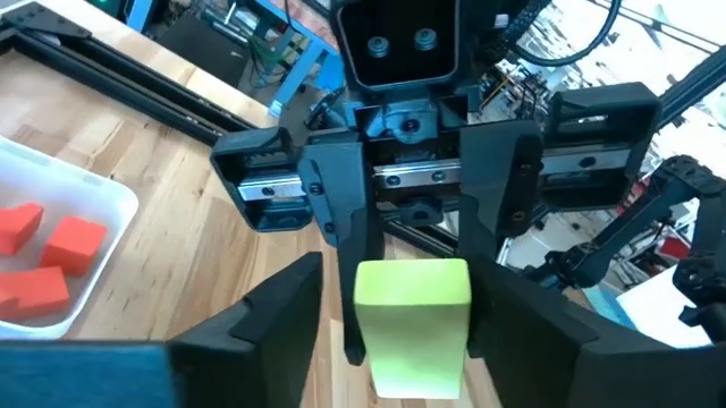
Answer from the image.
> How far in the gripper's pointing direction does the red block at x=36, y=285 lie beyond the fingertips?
approximately 121 mm
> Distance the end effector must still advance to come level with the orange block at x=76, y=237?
approximately 155 mm
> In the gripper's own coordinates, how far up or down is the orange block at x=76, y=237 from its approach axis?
down 61 mm
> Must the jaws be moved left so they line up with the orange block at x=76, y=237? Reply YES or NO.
YES
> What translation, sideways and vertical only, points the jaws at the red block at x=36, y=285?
left 238 mm / down 81 mm
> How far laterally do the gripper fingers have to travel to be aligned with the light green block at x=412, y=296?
right 3 mm
